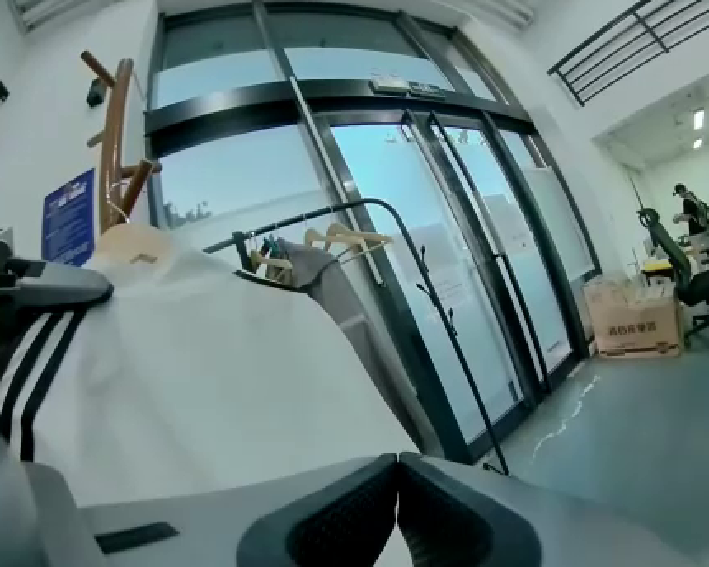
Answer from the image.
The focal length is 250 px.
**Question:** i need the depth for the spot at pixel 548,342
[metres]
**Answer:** about 1.55m

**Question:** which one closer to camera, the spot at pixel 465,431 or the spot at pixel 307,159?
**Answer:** the spot at pixel 465,431

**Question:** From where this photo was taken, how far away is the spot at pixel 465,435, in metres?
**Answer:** about 1.20m

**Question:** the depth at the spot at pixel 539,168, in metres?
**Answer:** about 2.12m

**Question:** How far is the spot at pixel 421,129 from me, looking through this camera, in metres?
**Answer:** about 1.68m

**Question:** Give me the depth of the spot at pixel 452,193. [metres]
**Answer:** about 1.58m

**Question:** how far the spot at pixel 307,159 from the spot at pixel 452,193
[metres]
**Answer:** about 0.95m

